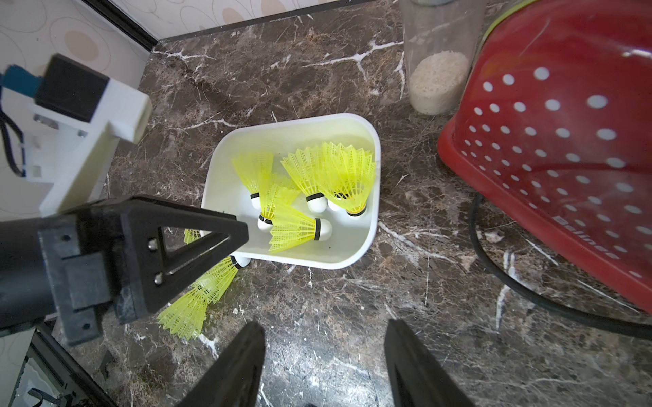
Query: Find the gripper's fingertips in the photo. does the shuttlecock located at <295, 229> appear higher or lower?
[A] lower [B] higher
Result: [B]
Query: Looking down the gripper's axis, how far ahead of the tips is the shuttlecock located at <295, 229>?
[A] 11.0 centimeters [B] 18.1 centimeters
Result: [B]
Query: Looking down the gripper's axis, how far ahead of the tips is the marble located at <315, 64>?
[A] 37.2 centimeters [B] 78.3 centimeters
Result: [A]
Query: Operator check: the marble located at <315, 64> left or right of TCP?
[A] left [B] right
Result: [A]
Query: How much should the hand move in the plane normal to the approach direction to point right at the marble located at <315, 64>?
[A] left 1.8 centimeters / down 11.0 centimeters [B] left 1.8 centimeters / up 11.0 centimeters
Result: [B]
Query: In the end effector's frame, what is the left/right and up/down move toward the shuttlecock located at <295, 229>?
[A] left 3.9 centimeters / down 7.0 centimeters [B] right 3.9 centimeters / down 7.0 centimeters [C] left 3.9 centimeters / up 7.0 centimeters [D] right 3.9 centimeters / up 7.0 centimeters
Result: [A]
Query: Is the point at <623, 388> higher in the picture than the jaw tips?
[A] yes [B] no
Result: [B]
